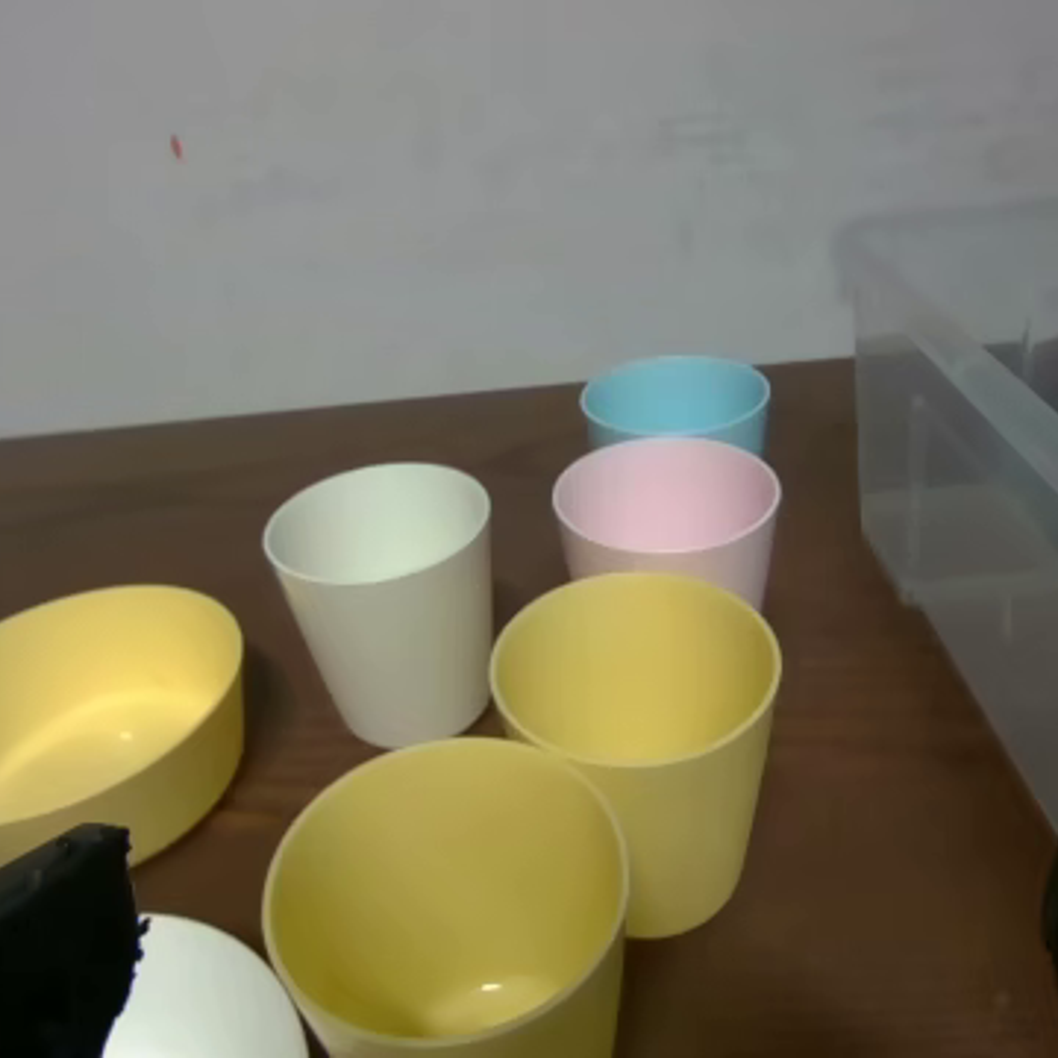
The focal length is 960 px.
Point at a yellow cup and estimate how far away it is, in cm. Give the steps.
Location: (639, 656)
Endpoints: (582, 580), (744, 856)
Apparent size = sqrt((744 - 582)^2 + (856 - 580)^2) = 320 px
True size ≈ 9.0 cm
Distance from the camera = focal length * true size / apparent size = 960 * 9.0 / 320 = 27.0 cm
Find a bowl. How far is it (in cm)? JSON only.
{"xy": [66, 724], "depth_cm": 37.0}
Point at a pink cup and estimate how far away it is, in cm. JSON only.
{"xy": [665, 501], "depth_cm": 35.6}
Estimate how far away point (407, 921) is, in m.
0.24
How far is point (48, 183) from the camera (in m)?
0.54
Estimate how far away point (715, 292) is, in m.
0.59
